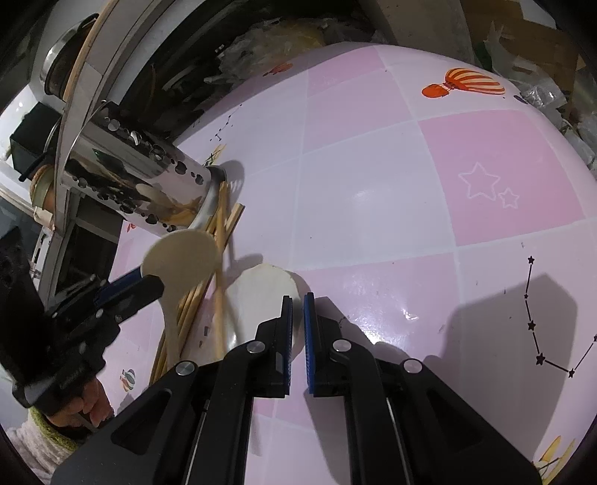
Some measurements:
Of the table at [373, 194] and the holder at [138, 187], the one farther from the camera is the holder.
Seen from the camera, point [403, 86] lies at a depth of 15.0cm.
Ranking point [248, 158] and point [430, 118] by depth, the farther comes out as point [248, 158].
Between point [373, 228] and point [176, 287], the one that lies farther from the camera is point [176, 287].
